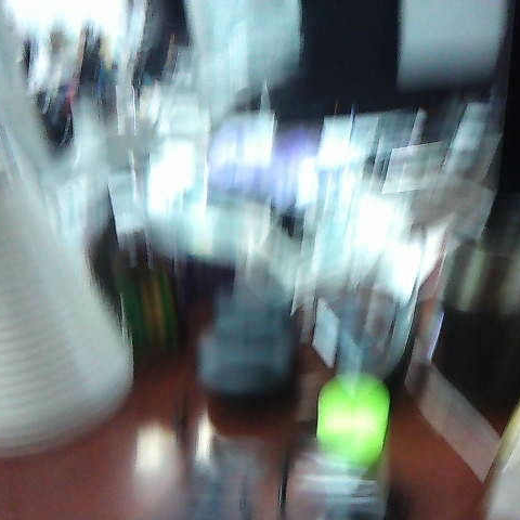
> What about the green cap @ (351, 420), within 60 cm of the jaw tips?
yes
> Where does the white ribbed jug @ (35, 348) sit, left or right, with respect to the gripper?
left
